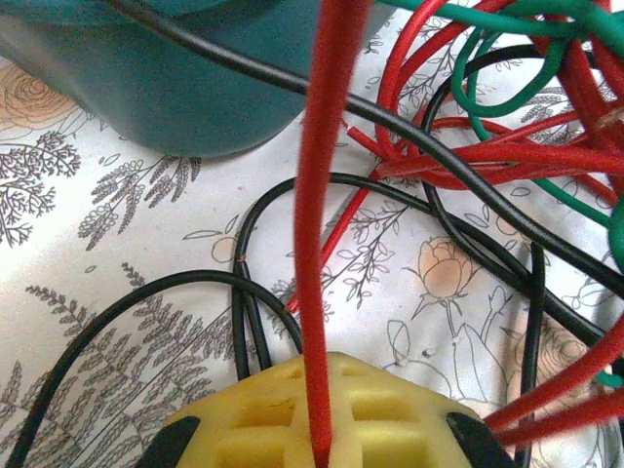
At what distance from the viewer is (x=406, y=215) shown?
0.117 m

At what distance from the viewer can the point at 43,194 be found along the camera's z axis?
4.88 inches

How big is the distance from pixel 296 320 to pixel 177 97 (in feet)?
0.214

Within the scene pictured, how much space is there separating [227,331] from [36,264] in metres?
0.064

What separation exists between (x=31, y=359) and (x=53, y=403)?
0.014 metres

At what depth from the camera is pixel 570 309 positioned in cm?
10.1

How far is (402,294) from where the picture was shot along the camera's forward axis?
10.7cm

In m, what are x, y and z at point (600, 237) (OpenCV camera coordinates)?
(0.085, 0.001, 0.113)

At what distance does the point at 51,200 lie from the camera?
123mm

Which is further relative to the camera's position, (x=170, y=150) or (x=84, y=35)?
(x=170, y=150)

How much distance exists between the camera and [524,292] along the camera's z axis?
10.6cm

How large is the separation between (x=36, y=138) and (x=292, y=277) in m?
0.106

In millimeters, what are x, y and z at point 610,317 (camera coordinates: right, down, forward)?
(81, 23, 103)

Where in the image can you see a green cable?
(507, 19)

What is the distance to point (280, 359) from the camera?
10.1cm

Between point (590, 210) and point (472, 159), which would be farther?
point (590, 210)

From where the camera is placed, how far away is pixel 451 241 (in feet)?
0.373

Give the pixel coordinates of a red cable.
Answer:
[317, 195]
